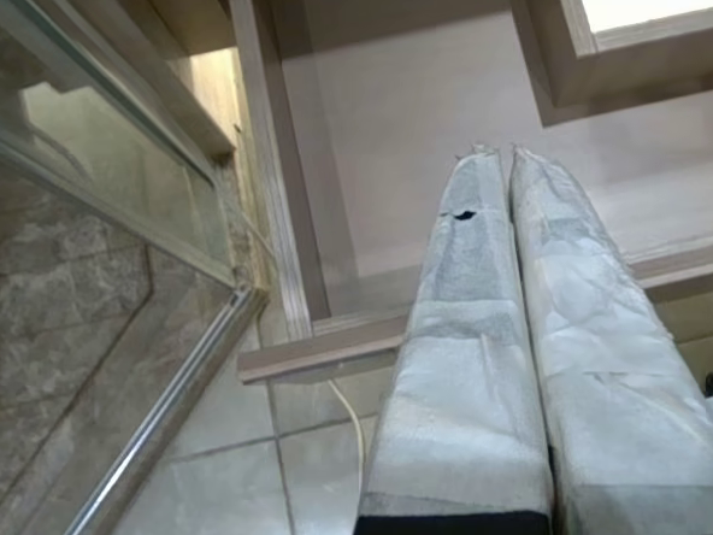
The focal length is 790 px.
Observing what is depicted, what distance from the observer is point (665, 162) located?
0.690 m

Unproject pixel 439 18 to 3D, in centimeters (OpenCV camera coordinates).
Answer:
(8.0, -23.9, 73.0)

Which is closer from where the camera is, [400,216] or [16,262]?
[400,216]

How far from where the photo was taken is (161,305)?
0.952 meters

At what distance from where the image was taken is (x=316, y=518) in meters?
0.911

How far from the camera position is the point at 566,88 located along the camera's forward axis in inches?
26.13

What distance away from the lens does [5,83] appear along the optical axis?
472mm

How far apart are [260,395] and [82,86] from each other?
46.3 centimetres

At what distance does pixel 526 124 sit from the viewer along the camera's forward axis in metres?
0.708

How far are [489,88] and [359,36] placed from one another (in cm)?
13.5

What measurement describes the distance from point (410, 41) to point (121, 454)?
1.820ft

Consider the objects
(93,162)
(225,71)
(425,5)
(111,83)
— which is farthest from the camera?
(225,71)

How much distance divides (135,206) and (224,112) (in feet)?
0.927

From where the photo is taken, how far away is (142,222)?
656 mm

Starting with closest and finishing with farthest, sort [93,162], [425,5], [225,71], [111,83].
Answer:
[93,162]
[111,83]
[425,5]
[225,71]

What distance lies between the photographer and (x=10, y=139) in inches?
17.99

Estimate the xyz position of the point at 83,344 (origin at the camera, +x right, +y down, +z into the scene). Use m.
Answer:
(-0.315, 0.088, 0.952)

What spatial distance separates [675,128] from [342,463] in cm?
52.3

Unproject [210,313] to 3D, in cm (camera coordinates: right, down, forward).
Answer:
(-16.7, 5.4, 93.2)

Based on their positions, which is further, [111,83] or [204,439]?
[204,439]

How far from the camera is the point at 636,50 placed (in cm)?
60.1

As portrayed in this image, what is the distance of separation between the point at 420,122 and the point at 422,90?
31 mm

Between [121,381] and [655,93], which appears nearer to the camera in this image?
[655,93]
